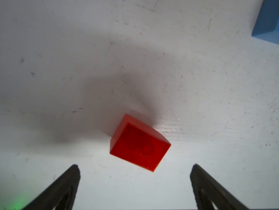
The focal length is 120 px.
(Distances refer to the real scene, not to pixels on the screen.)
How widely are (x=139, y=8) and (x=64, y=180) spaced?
0.433ft

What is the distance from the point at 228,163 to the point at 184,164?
0.065 meters

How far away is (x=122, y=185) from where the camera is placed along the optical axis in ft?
0.472

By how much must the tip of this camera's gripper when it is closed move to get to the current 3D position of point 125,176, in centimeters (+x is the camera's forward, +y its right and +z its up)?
(4.6, -1.2, -3.1)

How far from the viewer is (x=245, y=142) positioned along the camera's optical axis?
0.163 meters

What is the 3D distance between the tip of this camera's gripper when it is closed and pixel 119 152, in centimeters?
1.8

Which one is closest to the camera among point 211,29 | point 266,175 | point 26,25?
point 26,25

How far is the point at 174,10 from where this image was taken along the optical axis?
0.102 m

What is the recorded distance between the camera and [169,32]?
0.348ft

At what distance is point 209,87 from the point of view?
5.08 inches

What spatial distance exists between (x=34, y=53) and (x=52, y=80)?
2.3cm

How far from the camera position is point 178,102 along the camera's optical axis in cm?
12.7

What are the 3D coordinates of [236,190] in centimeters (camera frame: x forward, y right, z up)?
(18.6, 14.5, -12.0)

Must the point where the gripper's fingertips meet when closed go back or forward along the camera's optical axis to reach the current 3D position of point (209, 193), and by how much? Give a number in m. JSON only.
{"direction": "back", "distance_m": 0.019}

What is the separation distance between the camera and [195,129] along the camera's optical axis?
14.1 cm

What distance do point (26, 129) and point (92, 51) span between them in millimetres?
91

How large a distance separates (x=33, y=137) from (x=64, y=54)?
79 mm

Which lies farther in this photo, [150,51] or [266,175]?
[266,175]

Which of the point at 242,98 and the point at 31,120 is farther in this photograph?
the point at 242,98

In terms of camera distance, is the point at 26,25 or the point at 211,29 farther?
the point at 211,29

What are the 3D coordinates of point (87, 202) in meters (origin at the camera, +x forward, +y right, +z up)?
(0.140, -0.062, -0.109)

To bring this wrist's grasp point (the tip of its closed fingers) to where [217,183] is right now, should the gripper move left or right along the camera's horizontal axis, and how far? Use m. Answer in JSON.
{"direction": "right", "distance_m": 0.053}

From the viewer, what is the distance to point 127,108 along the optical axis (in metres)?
0.118

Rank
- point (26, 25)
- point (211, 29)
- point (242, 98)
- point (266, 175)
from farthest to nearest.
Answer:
point (266, 175)
point (242, 98)
point (211, 29)
point (26, 25)

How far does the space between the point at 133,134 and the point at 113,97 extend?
1.49 inches

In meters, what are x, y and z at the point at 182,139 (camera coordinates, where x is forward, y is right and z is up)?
(0.142, 0.050, -0.037)

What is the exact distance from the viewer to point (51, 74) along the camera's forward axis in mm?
97
